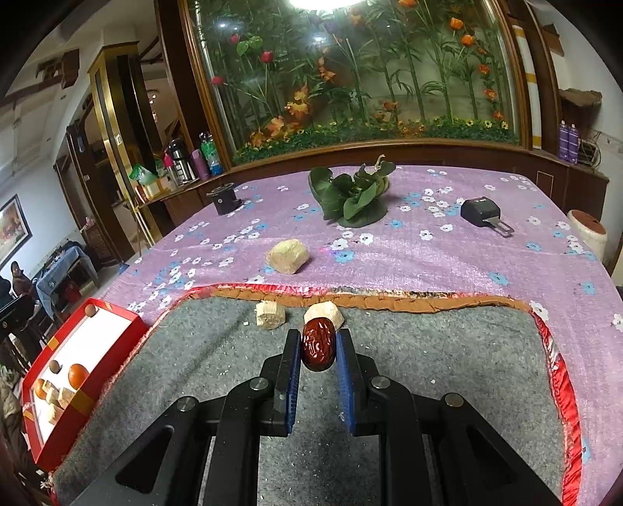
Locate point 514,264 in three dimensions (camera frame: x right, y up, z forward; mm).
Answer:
(223, 14, 196)

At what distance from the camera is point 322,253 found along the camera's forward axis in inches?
11.40

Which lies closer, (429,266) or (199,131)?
(429,266)

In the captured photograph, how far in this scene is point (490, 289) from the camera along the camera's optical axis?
18.0cm

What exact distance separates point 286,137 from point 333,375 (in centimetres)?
138.2

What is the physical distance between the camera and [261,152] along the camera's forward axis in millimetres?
1312

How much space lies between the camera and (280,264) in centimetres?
26.9

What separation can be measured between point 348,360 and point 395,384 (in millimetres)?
23

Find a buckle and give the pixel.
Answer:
[483,213]

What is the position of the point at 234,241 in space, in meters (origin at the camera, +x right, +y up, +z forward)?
(-0.131, 0.059, 0.386)

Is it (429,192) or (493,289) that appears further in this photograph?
(429,192)

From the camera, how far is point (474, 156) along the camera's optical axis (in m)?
0.895

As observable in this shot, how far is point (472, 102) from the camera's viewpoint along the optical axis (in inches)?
31.17

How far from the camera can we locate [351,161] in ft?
3.776

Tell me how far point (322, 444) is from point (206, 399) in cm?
9.8

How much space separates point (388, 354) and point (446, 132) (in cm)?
127.6

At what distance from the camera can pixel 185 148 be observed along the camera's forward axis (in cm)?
153.2

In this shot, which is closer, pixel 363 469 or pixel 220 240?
pixel 363 469
